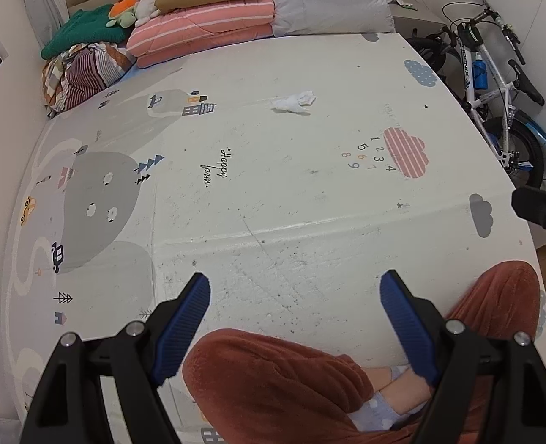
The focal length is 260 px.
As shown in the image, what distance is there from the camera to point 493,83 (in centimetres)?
73.0

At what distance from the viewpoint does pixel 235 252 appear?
0.509 m

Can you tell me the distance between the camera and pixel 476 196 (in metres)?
0.474

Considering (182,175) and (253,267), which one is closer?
(253,267)

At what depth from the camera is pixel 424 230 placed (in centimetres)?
47.6

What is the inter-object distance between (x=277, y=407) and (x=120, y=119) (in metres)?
0.925

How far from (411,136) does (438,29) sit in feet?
3.462

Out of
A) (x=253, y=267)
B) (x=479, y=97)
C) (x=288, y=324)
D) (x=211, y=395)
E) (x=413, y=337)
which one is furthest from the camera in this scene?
(x=479, y=97)

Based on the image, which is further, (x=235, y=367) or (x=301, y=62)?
(x=301, y=62)

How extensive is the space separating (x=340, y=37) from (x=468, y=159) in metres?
0.664

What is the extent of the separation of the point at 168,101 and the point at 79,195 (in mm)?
413

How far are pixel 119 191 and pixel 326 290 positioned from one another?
0.568 meters

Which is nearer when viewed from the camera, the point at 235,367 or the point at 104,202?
the point at 235,367

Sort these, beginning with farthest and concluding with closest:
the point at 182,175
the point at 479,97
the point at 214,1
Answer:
the point at 479,97 > the point at 214,1 > the point at 182,175

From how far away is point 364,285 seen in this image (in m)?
0.459

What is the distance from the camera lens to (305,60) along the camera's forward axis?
2.425 ft

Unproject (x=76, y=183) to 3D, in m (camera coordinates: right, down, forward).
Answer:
(-0.646, -0.111, 0.663)

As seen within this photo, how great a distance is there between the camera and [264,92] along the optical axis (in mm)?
688

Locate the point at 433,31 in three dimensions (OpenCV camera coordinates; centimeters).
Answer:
(86.7, -104.4, 93.1)

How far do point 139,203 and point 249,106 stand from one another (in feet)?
1.278

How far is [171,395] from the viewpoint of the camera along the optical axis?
408 millimetres

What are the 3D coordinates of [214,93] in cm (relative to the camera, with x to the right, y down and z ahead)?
(-18.5, -38.6, 70.7)

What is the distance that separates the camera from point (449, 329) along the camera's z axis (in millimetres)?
72
